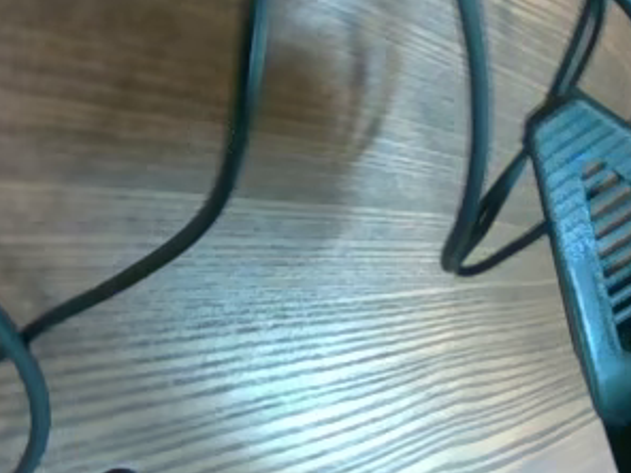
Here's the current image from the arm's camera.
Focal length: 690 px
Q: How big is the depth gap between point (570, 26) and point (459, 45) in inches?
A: roughly 1.6 inches
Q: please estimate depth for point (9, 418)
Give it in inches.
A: roughly 7.6 inches
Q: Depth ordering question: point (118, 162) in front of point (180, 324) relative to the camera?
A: yes
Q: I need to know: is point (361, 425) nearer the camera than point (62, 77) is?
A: no
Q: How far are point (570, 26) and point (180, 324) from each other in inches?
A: roughly 7.9 inches
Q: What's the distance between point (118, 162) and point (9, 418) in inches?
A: roughly 2.8 inches
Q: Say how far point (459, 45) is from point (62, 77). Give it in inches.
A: roughly 5.4 inches
